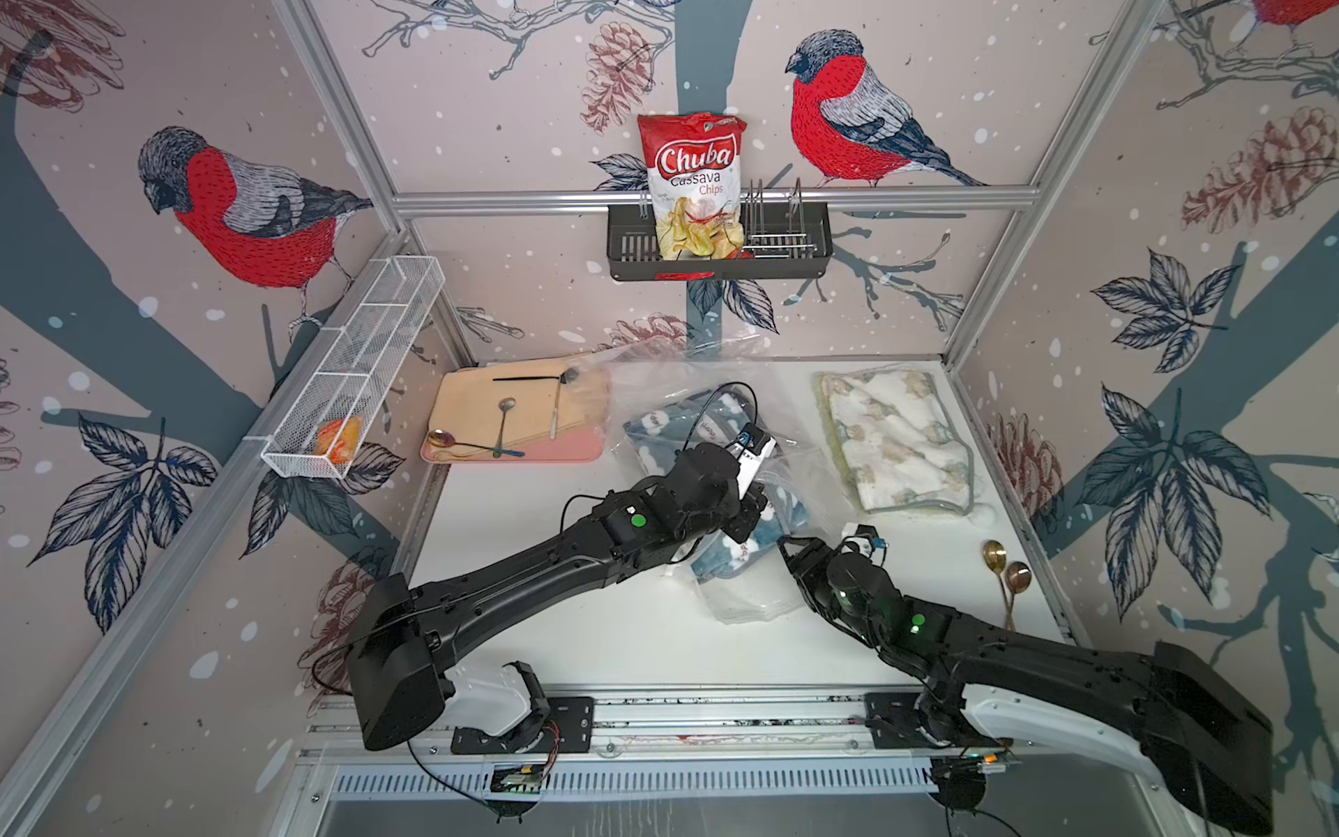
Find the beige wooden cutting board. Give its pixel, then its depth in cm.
(553, 393), 117.0 cm
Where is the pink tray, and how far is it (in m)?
(582, 442), 1.082 m
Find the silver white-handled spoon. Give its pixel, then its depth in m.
(552, 434), 1.086 m
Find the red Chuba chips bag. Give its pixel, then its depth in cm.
(696, 176), 82.9 cm
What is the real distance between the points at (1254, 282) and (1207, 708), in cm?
49.6
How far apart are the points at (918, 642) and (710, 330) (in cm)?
81.0
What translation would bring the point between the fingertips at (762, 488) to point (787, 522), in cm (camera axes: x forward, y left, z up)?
12.6, -6.1, -7.9
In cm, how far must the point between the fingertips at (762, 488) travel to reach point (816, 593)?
16.8
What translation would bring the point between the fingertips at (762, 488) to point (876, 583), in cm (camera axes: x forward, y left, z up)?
-13.1, -11.7, -9.2
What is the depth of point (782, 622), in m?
0.840
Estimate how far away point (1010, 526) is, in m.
0.955
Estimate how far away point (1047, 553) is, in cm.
96.7
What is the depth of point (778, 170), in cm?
95.6
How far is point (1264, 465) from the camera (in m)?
0.605
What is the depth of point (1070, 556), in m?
0.909
